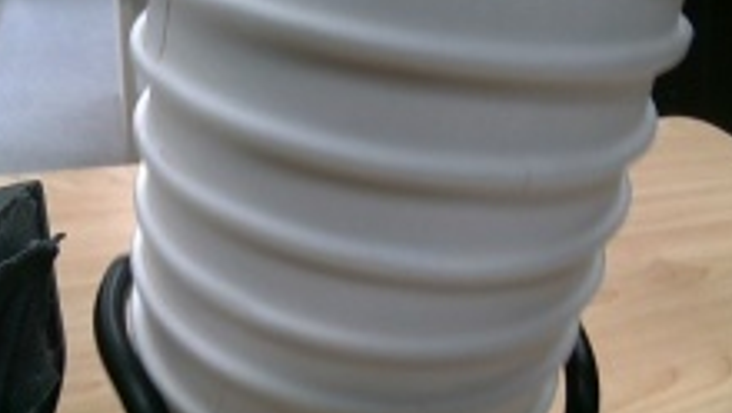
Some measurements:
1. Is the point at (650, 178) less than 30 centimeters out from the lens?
Nope
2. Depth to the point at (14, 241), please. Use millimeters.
About 81 millimeters
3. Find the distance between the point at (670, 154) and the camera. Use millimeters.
About 557 millimeters
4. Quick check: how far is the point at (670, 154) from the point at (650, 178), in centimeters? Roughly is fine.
About 5 centimeters
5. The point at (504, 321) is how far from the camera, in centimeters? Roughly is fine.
About 11 centimeters
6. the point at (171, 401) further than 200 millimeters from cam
Nope
